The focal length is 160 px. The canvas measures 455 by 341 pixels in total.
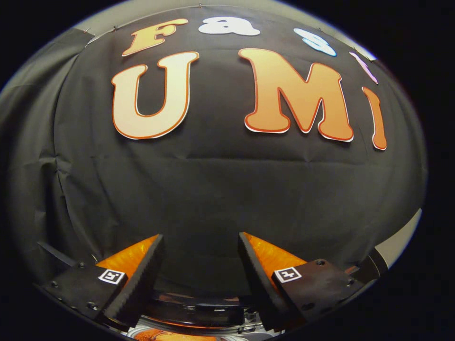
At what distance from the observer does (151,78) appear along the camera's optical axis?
0.997ft

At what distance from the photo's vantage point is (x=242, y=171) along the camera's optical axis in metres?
0.341

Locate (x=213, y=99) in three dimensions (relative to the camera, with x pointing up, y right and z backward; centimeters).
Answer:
(18.1, -2.4, -31.2)

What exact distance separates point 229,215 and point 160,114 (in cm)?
32.6

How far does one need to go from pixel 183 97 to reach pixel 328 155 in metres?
0.383

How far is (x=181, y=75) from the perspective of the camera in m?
0.301

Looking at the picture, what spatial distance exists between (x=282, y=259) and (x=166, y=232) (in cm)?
38.1

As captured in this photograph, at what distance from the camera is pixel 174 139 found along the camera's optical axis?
33.1cm

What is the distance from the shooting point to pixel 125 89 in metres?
0.308

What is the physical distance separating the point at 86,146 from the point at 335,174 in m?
0.737

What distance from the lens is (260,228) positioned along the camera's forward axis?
0.370m

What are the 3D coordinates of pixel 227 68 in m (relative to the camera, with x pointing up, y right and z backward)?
(0.281, 0.013, -0.297)

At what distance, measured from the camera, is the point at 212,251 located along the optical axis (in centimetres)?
39.2

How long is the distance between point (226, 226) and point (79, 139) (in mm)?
553

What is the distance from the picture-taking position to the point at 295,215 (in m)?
0.361

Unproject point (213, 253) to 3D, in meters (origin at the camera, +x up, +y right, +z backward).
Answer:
(-0.276, -0.030, -0.393)

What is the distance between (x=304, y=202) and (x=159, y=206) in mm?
377

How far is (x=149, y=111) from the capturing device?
0.320m
